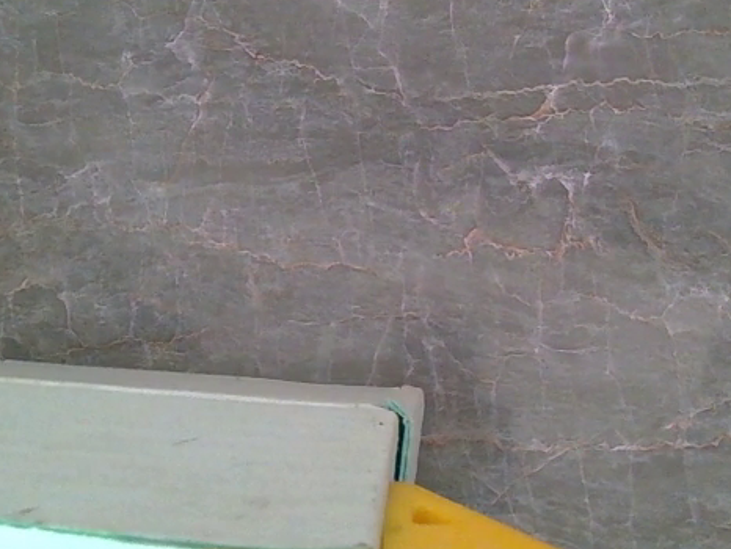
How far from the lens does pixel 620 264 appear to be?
0.663ft

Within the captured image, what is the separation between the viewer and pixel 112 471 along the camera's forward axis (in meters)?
0.083

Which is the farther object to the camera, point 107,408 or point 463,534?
point 107,408

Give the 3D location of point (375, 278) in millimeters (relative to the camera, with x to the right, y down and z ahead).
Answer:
(4, 1, 211)

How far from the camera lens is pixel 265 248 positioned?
0.216 metres

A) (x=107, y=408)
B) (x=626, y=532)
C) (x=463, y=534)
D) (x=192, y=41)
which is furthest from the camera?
(x=192, y=41)

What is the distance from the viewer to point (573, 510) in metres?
0.194

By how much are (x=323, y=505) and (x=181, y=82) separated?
0.191 m

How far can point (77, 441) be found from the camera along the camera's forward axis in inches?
3.49

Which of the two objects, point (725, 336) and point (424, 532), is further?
point (725, 336)

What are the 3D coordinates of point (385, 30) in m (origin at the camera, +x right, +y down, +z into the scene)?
(0.007, -0.087, 0.221)

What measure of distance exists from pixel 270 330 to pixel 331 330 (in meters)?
0.021

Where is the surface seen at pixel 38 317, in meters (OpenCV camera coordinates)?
(-0.118, 0.016, 0.222)

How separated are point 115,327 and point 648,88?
204 mm

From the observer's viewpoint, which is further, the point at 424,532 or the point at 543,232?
the point at 543,232

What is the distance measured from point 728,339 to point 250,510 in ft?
0.587

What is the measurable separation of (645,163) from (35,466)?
196mm

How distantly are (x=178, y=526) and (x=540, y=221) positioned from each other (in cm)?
16.3

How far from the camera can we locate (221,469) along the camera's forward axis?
0.273 ft

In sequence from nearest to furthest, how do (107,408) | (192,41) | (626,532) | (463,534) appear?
(463,534) → (107,408) → (626,532) → (192,41)

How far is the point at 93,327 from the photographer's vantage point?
22.0cm

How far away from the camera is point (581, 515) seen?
0.194 m

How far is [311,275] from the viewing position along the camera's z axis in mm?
213
